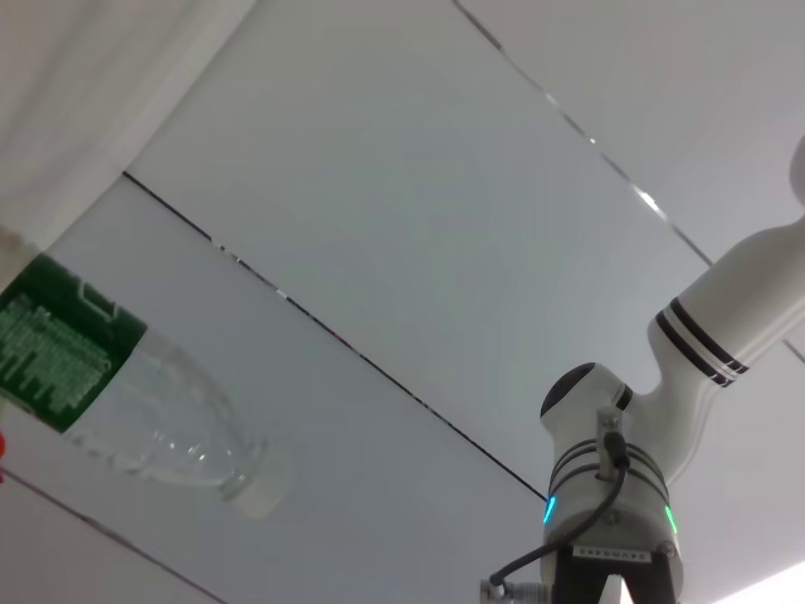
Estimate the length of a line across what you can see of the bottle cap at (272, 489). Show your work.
Physical size ≈ 1.7 cm
Opposite edges: (254, 476), (282, 497)
Size in pixels = √((282 - 254)² + (497 - 476)²) = 35 px
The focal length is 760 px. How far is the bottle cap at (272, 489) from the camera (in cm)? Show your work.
Distance from the camera = focal length × physical size / size in pixels = 760 × 1.7 / 35 = 36.9 cm
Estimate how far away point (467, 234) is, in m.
0.900
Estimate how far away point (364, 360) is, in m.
1.008
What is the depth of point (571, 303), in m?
0.937
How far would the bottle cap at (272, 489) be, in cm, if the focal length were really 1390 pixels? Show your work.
Distance from the camera = focal length × physical size / size in pixels = 1390 × 1.7 / 35 = 67.5 cm
